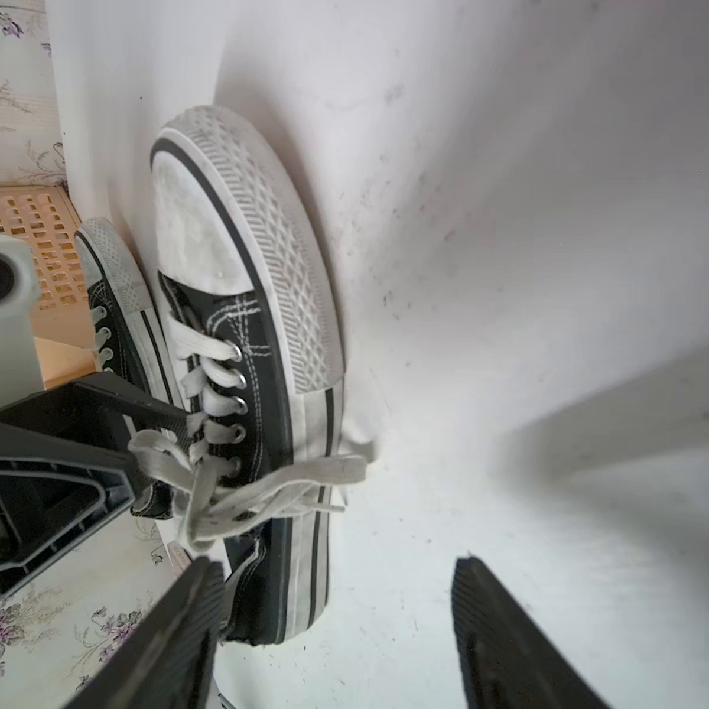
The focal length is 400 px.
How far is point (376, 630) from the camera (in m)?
0.193
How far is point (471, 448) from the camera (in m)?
0.117
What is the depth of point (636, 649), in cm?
9.5
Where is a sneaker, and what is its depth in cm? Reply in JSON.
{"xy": [228, 284], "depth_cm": 13.6}
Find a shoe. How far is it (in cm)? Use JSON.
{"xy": [130, 345], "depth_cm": 33.2}
